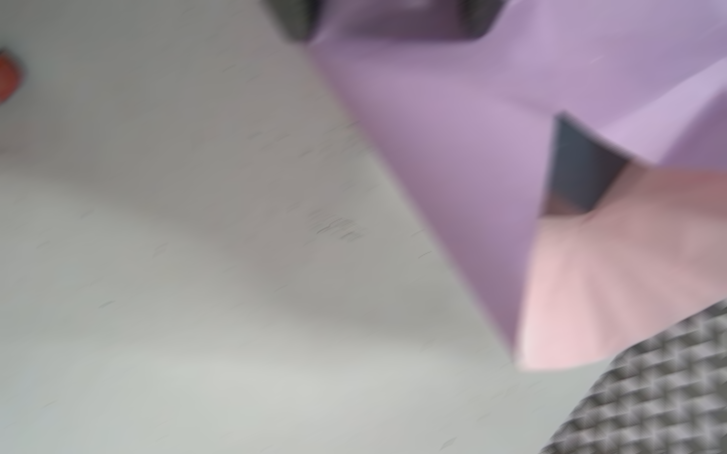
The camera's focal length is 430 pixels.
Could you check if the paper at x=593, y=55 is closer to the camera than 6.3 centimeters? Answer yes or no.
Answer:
No
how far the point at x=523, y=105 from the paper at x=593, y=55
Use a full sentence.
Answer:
The straight-line distance between the point at x=523, y=105 and the paper at x=593, y=55 is 3.5 centimeters.
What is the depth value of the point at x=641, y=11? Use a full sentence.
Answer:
The point at x=641, y=11 is at a depth of 11.1 centimeters.
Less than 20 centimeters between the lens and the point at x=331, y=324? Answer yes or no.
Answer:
No
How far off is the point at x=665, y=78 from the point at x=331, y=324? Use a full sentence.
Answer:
Going straight from the point at x=331, y=324 to the point at x=665, y=78 covers 25.5 centimeters.
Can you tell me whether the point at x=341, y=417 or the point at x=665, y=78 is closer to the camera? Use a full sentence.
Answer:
Comparing the point at x=341, y=417 with the point at x=665, y=78, the nearer to the camera is the point at x=665, y=78.
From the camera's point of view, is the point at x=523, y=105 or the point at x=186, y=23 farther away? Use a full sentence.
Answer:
Seen from the camera, of the point at x=186, y=23 and the point at x=523, y=105 the further one is the point at x=186, y=23.
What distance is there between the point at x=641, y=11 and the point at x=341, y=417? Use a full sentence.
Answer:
A straight line from the point at x=641, y=11 to the point at x=341, y=417 would be 35.8 centimeters long.
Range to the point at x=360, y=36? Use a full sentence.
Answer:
Along the camera's viewing axis, the point at x=360, y=36 is 8.9 centimeters out.
